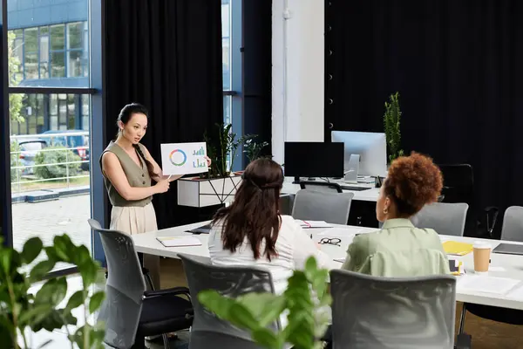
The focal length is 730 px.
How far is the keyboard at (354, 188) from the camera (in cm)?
637.5
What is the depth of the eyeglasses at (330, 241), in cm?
400.4
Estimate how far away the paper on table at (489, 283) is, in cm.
303.9
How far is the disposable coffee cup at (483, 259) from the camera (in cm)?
320.9
